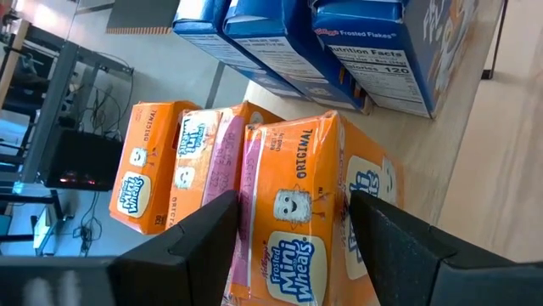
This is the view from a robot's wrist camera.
- sideways offset of the orange cereal box near (209, 147) from fingertips (inches; count left as positive): 1.5
- the blue box near (394, 39) observed depth (inches): 3.8
- depth to the orange cereal box near (209, 147) (inches): 4.7
- the blue box near (394, 39) lateral offset (inches; positive means left): -1.3
- gripper line to the blue box near (394, 39), vertical (wrist cam) (inches; use signs: + is up): 2.4
